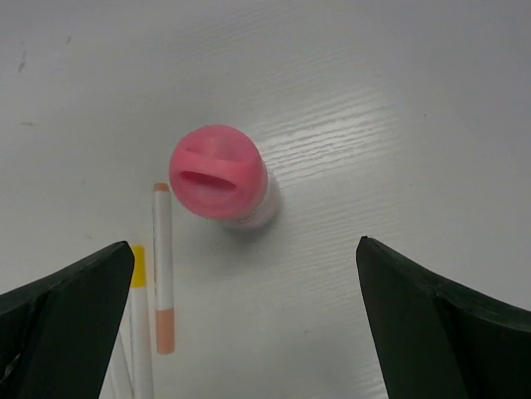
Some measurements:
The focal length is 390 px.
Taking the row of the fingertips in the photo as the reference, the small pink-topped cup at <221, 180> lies above it.
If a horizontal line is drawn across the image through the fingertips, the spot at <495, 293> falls below it.
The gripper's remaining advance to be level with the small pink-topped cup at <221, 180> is 0.029 m.
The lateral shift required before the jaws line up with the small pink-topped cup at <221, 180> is 0.010 m left.
